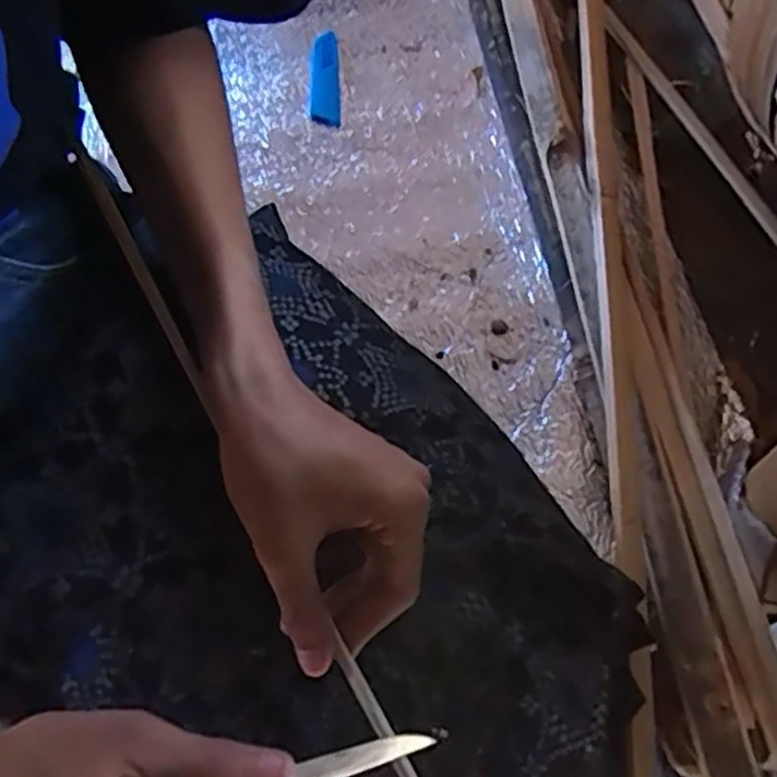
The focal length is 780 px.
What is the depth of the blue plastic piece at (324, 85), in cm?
65.2
